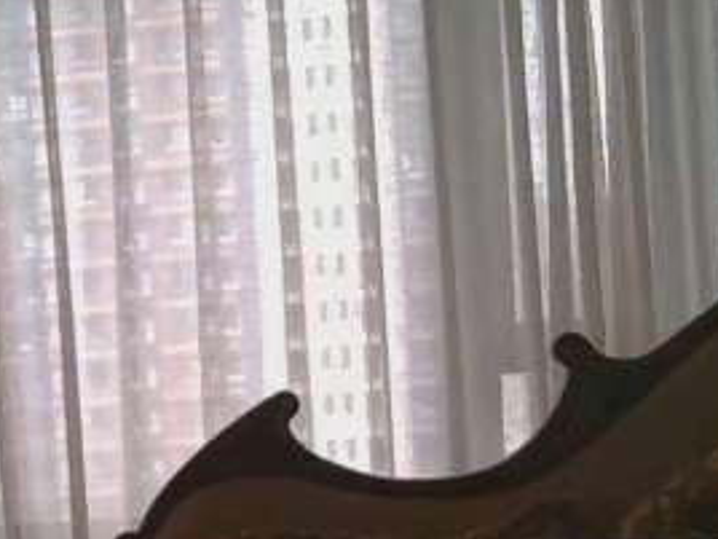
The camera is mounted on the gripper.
Distance between the surface at column 226, row 497 and the surface at column 81, row 197 please 0.99m
How far does the camera sit from the surface at column 81, row 197? 2.61m
I'd like the distance from the camera to the surface at column 448, row 6. 2.73m
between the surface at column 38, row 290 and the surface at column 226, row 497 which is further from camera the surface at column 38, row 290
i need the depth for the surface at column 641, row 221 2.73m
